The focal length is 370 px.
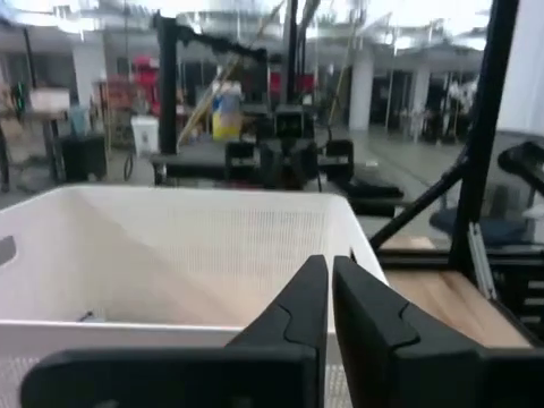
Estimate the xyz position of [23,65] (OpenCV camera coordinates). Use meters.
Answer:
(-2.683, -1.503, 4.139)

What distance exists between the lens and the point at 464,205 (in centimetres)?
75.2

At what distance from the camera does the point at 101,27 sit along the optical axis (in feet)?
13.680

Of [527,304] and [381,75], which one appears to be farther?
[381,75]

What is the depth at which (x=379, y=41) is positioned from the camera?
4.406 meters

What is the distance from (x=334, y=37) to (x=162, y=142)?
398.5 cm

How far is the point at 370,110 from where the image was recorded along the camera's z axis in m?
4.599

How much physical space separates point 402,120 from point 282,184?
446.4 centimetres

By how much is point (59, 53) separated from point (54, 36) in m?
0.176

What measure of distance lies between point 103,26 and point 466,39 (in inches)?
165.58

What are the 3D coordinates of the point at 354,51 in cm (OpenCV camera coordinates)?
(101.4, -187.2, 444.9)

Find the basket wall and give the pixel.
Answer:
(159, 261)

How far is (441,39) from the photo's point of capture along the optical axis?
14.154 feet

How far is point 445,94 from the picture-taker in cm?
443.2

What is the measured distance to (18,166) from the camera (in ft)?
12.083

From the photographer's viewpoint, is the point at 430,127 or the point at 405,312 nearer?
the point at 405,312

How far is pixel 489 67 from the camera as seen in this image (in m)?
0.660
